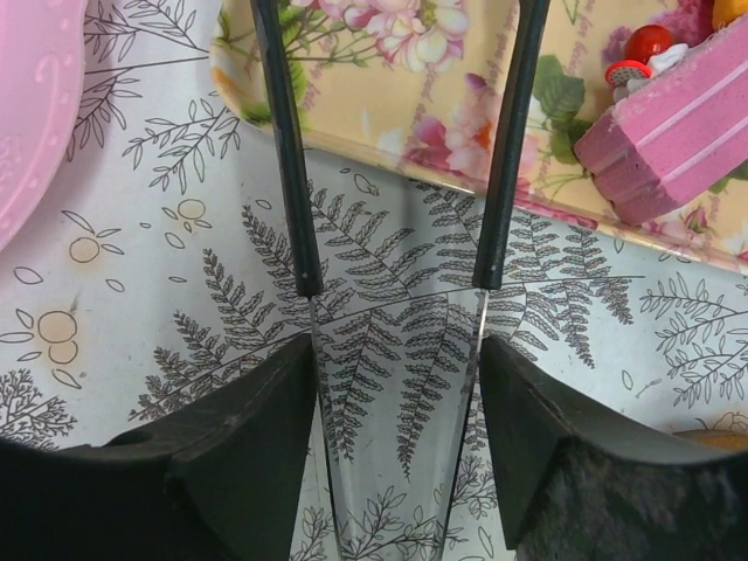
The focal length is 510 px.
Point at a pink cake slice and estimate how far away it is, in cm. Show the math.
Pixel: (683, 131)
Opposite edges: (673, 68), (740, 163)
Size in pixels = sqrt((740 - 673)**2 + (163 - 68)**2) = 116 px
True size ~ 3.3 cm
Distance from the camera = focal length * true size / size in pixels = 510 * 3.3 / 116 = 14.5 cm
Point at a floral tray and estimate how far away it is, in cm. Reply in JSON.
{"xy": [401, 61], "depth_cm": 16.3}
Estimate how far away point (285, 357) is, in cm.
12.2
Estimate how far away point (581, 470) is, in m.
0.067
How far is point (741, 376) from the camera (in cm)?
16.4
